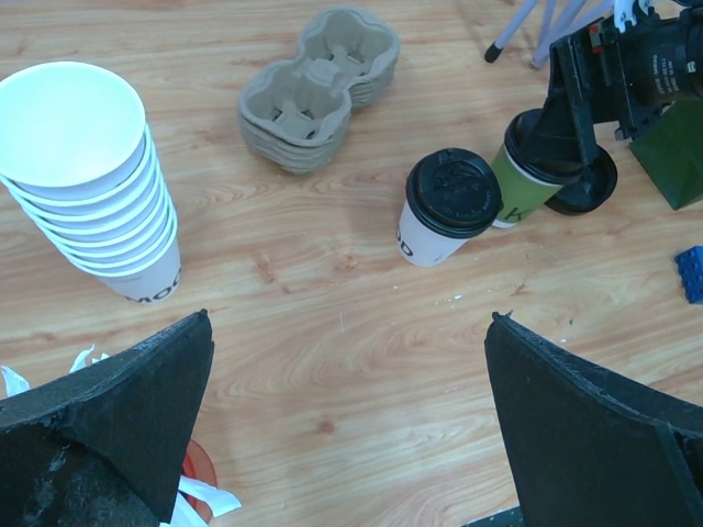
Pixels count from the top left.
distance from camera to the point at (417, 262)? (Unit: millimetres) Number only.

517

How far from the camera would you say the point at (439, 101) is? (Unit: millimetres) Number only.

631

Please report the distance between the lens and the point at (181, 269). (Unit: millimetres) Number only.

484

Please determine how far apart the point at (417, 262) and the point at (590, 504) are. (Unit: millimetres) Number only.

435

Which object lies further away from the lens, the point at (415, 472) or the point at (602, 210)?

point at (602, 210)

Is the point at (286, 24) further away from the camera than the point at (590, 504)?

yes

